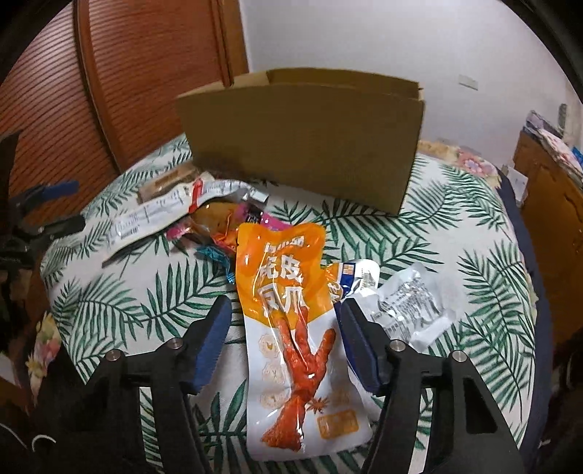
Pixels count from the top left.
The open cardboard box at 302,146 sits 21.6 cm from the camera.
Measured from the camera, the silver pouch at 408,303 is 13.4 cm away.
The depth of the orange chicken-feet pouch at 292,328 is 12.8 cm.
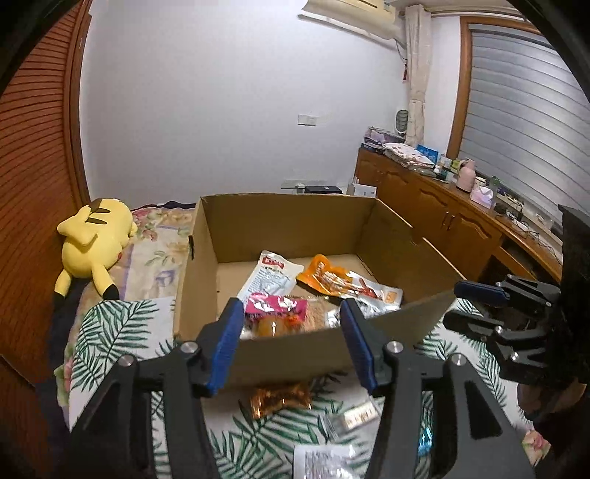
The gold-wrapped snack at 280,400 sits 19.5 cm from the camera.
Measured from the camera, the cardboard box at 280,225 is 37.3 cm away.
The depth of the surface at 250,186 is 197.6 cm.
